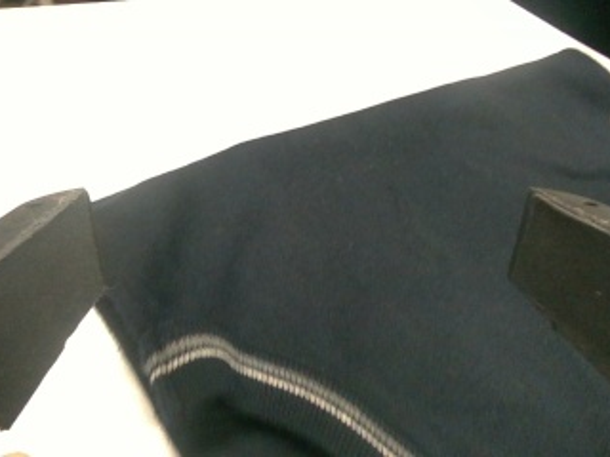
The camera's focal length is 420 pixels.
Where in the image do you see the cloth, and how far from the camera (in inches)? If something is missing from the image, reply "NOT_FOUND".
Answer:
(359,265), 9.0 inches
